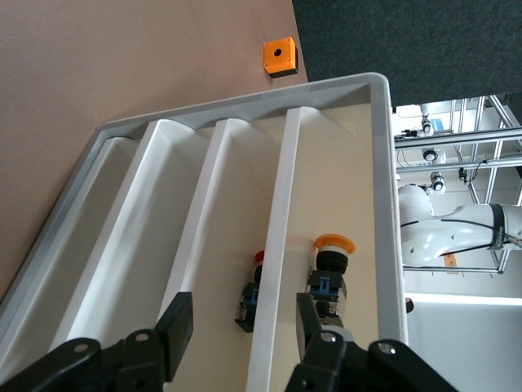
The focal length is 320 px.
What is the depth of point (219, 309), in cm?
26.0
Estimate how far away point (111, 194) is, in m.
0.305
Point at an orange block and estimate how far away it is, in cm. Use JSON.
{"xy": [280, 57], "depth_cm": 81.0}
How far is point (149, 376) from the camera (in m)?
0.089
